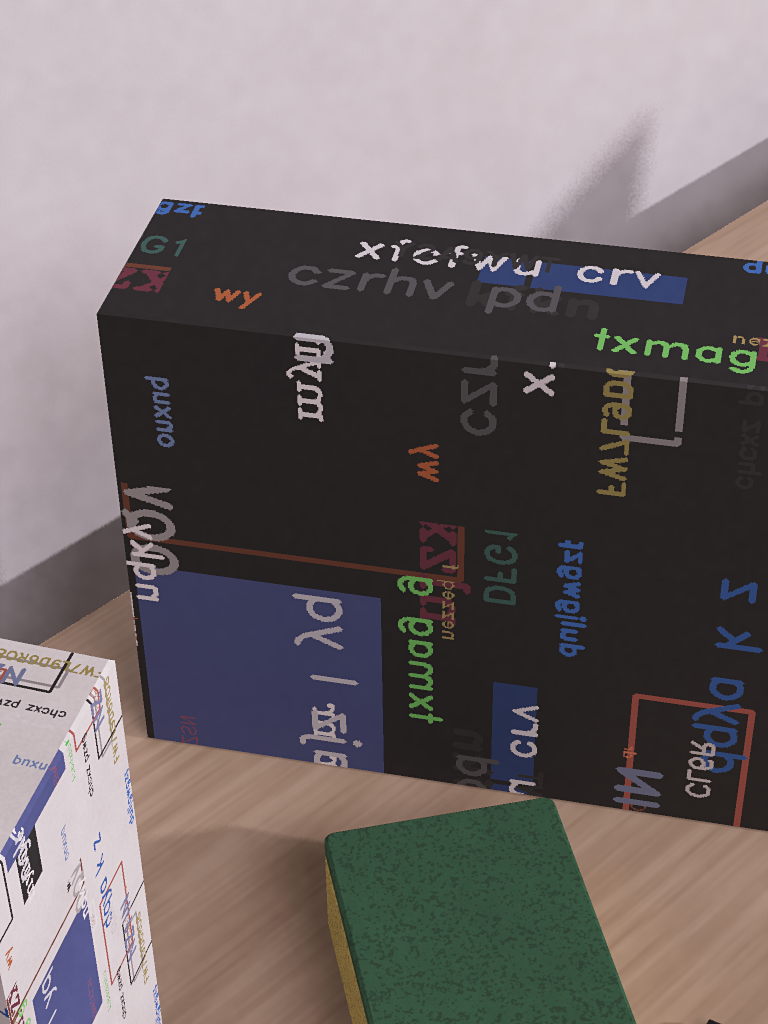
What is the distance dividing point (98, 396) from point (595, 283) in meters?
0.24

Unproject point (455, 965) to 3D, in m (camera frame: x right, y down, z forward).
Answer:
(0.019, 0.119, 0.547)

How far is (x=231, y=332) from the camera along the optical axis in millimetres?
555

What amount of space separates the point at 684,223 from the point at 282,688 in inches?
17.03

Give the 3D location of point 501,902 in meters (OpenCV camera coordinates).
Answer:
(0.032, 0.105, 0.563)

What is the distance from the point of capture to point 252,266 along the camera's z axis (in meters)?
0.58

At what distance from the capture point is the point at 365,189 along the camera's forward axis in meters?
0.81

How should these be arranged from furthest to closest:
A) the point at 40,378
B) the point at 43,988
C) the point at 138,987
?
the point at 40,378 > the point at 138,987 > the point at 43,988

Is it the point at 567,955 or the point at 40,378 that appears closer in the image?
the point at 567,955

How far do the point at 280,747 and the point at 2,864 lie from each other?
30.4cm

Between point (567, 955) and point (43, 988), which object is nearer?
point (43, 988)

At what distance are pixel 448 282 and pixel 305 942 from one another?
0.19 m

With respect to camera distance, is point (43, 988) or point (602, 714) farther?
point (602, 714)

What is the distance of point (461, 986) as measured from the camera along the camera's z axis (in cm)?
54.1

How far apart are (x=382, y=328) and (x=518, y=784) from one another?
0.538 ft

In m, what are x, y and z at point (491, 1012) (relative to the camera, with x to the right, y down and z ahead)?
(0.027, 0.128, 0.535)

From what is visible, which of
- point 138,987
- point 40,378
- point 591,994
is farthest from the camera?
point 40,378

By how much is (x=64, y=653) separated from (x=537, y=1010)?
20.4 cm

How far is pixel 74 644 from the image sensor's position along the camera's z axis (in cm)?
69.8

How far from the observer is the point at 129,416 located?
581 millimetres

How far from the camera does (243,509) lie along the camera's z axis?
593mm

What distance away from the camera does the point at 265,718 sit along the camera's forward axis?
25.43 inches

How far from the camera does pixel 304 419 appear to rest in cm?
56.8
